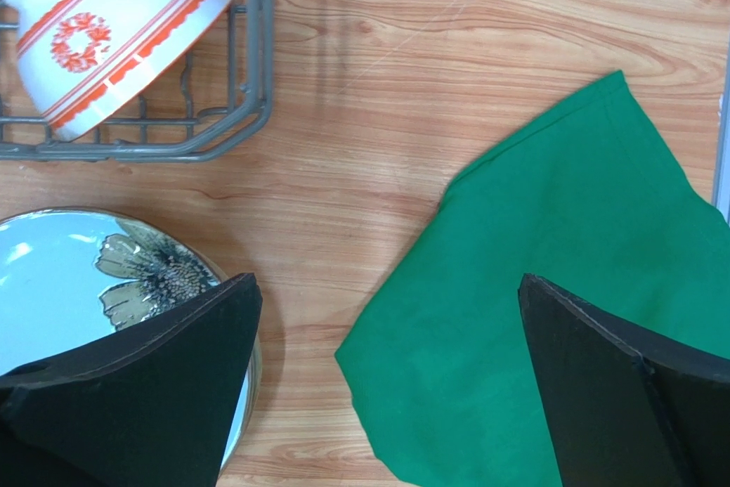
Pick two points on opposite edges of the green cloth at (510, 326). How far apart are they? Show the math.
True size ≈ 28.2 cm
Edge pixels: (363, 428), (701, 197)
Apparent size = √((701 - 363)² + (428 - 197)²) = 409 px
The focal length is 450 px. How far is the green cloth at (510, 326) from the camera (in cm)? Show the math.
Depth = focal length · true size / apparent size = 450 · 28.2 / 409 = 31.0 cm
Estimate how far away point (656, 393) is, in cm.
7.2
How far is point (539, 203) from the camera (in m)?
0.305
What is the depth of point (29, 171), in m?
0.289
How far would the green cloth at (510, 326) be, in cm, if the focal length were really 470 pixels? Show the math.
Depth = focal length · true size / apparent size = 470 · 28.2 / 409 = 32.4 cm
